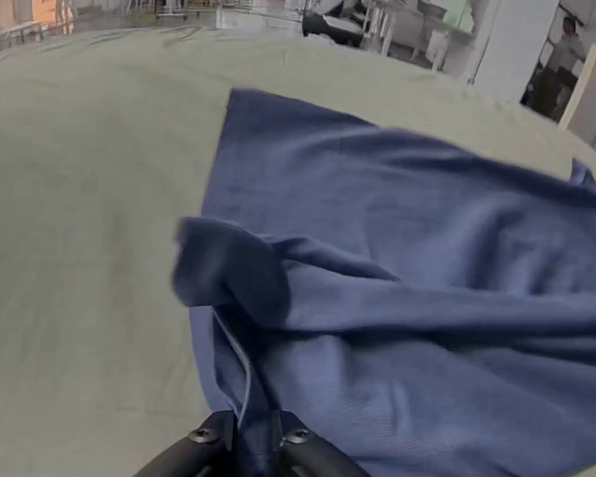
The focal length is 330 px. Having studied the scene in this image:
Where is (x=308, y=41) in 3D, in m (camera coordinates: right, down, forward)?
(0.038, -0.482, 0.714)

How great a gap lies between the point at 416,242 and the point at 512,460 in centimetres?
12.7

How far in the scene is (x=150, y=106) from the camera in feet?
0.891

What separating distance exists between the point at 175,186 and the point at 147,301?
85 millimetres

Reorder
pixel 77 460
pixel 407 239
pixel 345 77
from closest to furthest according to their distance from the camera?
pixel 77 460 → pixel 407 239 → pixel 345 77

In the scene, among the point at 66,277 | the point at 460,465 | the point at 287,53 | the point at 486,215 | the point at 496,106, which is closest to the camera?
the point at 460,465

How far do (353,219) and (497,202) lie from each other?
0.466 feet

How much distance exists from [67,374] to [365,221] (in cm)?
16.9

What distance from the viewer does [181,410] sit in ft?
0.316

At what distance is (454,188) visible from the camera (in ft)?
0.813

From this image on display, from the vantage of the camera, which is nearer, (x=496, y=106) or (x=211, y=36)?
(x=211, y=36)

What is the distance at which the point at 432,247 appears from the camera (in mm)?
185

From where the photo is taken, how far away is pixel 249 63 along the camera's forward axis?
43.8 cm

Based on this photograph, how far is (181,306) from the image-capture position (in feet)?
0.417

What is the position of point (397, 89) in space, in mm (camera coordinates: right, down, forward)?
(167, -246, 494)

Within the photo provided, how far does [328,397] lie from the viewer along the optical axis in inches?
4.48

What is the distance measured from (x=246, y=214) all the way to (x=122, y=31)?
0.793 metres

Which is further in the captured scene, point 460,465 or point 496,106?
point 496,106

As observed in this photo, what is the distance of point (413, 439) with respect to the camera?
106mm

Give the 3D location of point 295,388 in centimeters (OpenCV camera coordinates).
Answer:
(0.0, 5.7, 11.6)

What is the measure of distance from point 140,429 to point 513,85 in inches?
128.34

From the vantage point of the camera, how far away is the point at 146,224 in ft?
0.520

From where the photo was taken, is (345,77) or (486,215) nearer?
(486,215)
